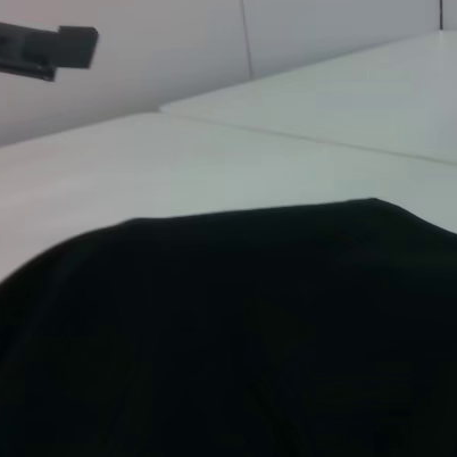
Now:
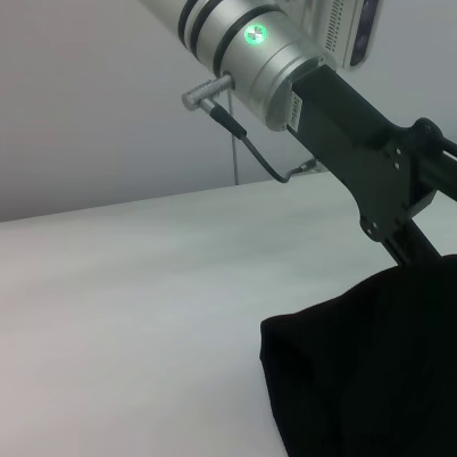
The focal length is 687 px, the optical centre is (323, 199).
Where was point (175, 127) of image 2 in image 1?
out of view
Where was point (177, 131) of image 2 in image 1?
out of view
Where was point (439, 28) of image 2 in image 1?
out of view
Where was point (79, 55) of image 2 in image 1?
out of view
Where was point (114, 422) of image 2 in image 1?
out of view
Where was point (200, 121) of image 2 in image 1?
out of view
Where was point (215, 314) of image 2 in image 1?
out of view
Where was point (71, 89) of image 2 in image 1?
out of view
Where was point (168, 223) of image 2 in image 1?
out of view
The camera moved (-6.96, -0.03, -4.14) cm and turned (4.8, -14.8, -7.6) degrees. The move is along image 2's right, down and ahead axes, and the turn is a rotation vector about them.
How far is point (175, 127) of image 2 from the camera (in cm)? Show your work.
In image 1: out of view, so can't triangulate
Estimated depth ≈ 79.0 cm
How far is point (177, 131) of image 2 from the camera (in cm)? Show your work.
In image 1: out of view, so can't triangulate
Estimated depth ≈ 79.2 cm
